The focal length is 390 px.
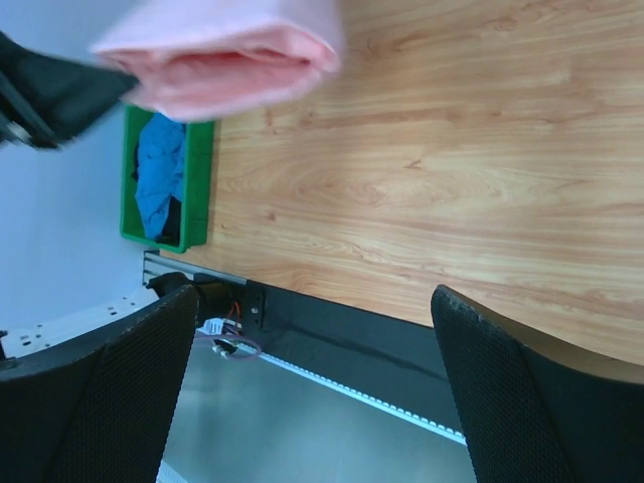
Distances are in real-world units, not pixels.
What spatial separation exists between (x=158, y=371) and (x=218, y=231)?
661mm

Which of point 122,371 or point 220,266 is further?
point 220,266

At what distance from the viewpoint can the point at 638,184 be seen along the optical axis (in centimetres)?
36.2

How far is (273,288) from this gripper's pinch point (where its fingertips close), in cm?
52.3

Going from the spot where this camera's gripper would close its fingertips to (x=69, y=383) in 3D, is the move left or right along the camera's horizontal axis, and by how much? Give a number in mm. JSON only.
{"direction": "left", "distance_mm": 45}

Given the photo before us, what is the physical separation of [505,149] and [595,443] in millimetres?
427

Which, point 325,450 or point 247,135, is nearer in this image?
point 325,450

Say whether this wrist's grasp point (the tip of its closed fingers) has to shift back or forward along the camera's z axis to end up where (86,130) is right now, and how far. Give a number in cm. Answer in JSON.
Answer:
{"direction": "forward", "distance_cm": 18.3}

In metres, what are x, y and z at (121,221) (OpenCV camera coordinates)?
(-0.436, -0.040, 0.861)

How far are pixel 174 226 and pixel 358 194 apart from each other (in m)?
0.406

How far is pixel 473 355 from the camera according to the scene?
11.0 cm

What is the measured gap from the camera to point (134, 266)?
904mm

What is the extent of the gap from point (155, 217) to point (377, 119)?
0.496 metres

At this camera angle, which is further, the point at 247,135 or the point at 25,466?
the point at 247,135

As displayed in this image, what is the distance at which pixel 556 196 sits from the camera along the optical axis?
0.404 m

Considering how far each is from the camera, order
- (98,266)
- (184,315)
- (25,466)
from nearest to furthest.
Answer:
(25,466), (184,315), (98,266)

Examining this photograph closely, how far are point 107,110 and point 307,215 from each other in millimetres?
339

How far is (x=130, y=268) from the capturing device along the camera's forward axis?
2.948 feet

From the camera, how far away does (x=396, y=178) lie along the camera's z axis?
51.7 centimetres

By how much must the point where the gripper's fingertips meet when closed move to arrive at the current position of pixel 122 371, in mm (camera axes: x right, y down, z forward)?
(-45, 11, -59)

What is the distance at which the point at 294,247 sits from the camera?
63.4 centimetres

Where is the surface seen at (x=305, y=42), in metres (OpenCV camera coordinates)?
(-0.010, -0.163, 0.320)

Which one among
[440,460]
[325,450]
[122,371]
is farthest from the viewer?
[325,450]

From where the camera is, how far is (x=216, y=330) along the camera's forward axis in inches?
29.82

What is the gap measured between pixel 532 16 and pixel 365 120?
0.222 meters

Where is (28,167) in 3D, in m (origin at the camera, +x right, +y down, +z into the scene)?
(-0.542, -0.136, 0.721)

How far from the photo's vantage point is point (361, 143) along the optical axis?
549 mm
